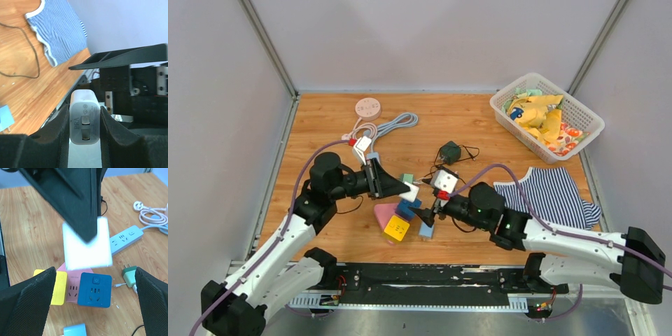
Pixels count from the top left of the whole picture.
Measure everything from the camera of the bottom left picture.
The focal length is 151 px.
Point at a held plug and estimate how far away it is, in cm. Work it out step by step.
Location: (87, 246)
Opposite edges: (63, 246), (109, 241)
Size in pixels = sqrt((109 - 63)^2 + (246 - 241)^2) = 46 px
True size ≈ 3.9 cm
Depth = focal length * true size / size in pixels = 151 * 3.9 / 46 = 12.8 cm
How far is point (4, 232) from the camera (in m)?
0.42
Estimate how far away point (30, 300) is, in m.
0.10
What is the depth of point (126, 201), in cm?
59.4
